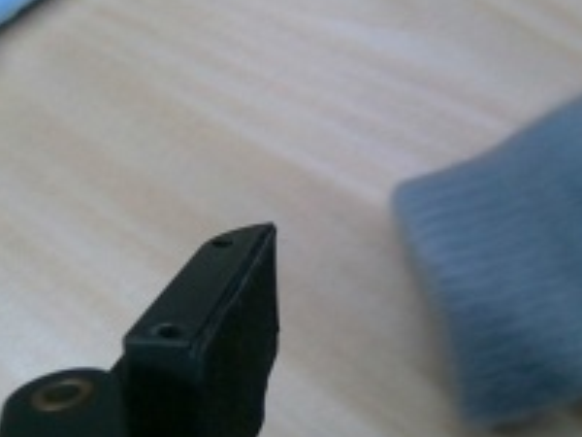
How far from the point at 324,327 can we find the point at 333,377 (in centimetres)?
1.2

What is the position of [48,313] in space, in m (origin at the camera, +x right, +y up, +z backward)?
(-0.059, -0.024, -0.168)

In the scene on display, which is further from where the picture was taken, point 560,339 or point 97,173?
point 97,173

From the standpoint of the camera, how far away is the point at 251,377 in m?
0.088

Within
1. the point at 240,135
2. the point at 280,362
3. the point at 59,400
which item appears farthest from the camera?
the point at 240,135

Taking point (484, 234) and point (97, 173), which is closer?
point (484, 234)

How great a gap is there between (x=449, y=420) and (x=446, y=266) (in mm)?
35

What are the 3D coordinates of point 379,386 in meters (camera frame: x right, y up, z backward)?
(0.020, -0.038, -0.141)

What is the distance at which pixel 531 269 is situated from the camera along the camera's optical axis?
0.126 meters

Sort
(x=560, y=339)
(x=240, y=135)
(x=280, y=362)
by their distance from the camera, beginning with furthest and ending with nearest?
(x=240, y=135) > (x=280, y=362) > (x=560, y=339)

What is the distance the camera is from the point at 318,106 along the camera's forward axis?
166 mm

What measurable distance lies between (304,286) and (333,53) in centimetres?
6.3

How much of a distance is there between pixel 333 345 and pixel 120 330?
53 millimetres

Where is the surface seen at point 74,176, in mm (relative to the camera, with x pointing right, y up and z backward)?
(-56, 11, -179)

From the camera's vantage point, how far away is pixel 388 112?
160 millimetres

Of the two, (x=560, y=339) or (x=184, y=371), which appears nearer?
(x=184, y=371)

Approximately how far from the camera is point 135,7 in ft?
0.627

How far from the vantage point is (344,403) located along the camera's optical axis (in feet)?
0.465

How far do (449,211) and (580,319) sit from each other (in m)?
0.035

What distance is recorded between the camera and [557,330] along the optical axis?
0.400 feet

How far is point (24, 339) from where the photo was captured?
168 mm

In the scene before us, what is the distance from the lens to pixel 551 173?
0.132 m
